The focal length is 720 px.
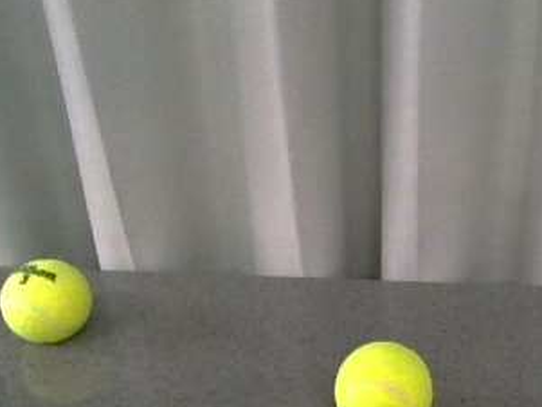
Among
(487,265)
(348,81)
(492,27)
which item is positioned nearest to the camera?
(492,27)

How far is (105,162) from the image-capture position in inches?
26.63

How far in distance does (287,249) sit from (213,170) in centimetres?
10.3

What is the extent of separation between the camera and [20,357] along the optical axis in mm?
617

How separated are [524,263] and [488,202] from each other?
8.4 centimetres

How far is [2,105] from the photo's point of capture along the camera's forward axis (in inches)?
27.83

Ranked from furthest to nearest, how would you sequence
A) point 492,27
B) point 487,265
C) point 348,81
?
point 487,265 → point 348,81 → point 492,27

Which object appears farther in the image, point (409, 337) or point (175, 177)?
point (175, 177)

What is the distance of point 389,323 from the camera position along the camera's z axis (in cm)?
62.4

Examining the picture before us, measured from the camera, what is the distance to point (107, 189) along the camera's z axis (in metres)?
0.69

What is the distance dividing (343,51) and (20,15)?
27.1 centimetres

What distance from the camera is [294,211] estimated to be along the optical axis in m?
0.67

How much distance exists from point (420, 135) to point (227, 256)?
248 millimetres

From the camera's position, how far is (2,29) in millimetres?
674

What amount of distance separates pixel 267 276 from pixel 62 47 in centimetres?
26.9

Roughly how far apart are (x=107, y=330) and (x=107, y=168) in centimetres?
14.5

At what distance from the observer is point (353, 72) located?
0.64m

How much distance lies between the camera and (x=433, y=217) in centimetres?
65.1

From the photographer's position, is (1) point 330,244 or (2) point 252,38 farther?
(1) point 330,244

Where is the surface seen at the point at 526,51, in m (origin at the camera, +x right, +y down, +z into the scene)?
(0.217, -0.130, 0.601)

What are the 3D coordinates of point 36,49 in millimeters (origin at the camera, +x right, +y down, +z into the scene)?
(-196, -129, 671)

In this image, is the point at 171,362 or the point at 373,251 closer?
the point at 171,362

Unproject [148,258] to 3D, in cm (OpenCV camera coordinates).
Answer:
(-11.8, 5.6, 73.5)
